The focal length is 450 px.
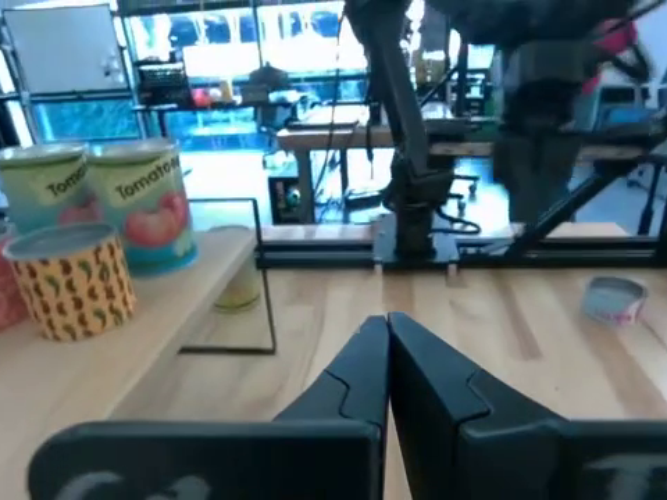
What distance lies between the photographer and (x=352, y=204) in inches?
103.60

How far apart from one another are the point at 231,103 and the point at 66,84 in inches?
53.82

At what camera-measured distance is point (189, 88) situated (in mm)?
3587

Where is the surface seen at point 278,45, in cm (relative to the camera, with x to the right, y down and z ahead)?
(-42.3, -158.2, 348.6)

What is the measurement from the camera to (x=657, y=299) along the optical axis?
0.556m

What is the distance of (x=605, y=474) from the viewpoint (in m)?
0.036

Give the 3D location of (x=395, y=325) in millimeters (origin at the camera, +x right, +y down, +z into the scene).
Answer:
(14, 17, 98)

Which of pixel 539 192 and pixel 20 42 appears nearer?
pixel 539 192

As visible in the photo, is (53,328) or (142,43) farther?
(142,43)

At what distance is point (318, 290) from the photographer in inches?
24.70

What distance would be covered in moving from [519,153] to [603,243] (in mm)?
397

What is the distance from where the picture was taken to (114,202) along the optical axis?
33.2 centimetres

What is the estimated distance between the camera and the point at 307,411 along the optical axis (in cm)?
6.1

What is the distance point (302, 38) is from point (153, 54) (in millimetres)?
1195

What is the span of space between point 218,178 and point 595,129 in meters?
3.455

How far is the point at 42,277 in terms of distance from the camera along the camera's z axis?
0.263 metres

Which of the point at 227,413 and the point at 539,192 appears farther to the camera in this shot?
the point at 227,413

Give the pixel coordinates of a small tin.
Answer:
(613, 300)
